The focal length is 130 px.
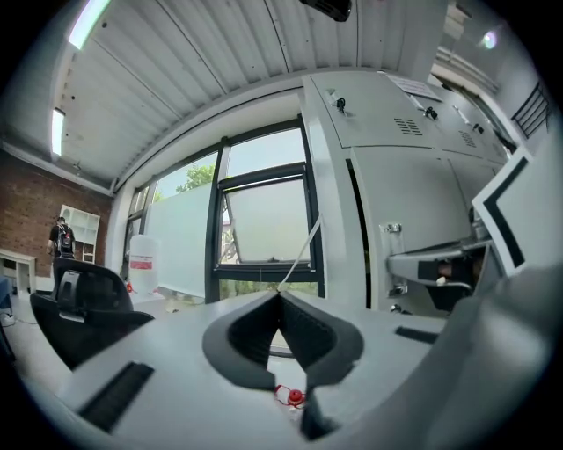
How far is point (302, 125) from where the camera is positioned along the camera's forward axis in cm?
111.9

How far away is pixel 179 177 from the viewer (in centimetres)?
160.9

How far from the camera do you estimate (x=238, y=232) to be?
127.6cm

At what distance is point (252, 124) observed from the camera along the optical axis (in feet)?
4.08

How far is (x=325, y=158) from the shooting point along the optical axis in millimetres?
298

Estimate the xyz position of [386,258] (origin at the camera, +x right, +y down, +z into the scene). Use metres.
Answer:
(0.145, 0.045, 0.149)

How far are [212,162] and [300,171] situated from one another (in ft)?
3.71

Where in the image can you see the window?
[265,221]

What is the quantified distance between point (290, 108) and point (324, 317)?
160.4cm

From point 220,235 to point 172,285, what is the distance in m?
1.02

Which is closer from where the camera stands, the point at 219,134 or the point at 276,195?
the point at 276,195

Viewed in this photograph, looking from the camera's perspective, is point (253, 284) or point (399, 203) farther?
point (253, 284)

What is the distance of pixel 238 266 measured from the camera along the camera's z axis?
41.61 inches

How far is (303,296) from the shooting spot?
95 mm

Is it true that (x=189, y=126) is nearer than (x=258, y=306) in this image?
No

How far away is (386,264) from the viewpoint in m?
0.15

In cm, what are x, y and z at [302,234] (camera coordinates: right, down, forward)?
(18.9, 7.1, 111.0)

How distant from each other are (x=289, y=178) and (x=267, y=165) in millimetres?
302
